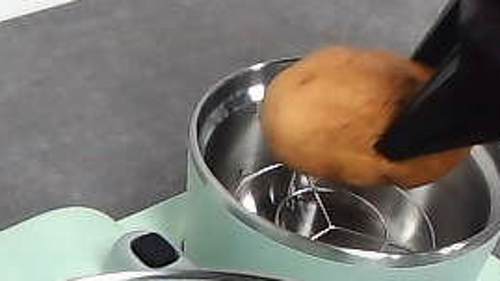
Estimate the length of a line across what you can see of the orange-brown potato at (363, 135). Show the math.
Actual size ≈ 6.2 cm
Edge pixels: (362, 185), (367, 51)
Size in pixels = sqrt((367 - 362)^2 + (185 - 51)^2) = 134 px
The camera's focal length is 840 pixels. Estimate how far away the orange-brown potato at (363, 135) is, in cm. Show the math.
Distance = focal length * actual size / size in pixels = 840 * 6.2 / 134 = 38.9 cm
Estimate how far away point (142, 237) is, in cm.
37.0
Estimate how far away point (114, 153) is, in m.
0.615
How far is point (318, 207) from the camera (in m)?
0.414
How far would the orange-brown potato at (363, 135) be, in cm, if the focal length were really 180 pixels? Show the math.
Distance = focal length * actual size / size in pixels = 180 * 6.2 / 134 = 8.3 cm
